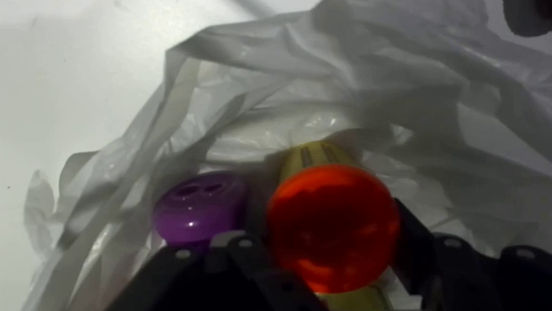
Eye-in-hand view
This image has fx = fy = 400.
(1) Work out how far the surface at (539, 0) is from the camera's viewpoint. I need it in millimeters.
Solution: 166mm
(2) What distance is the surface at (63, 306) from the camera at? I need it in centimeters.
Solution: 14.8cm
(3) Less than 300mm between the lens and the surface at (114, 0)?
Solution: yes
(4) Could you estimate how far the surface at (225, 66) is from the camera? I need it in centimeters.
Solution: 13.2cm
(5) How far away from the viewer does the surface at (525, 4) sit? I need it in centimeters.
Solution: 17.0cm
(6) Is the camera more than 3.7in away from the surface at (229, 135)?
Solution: yes
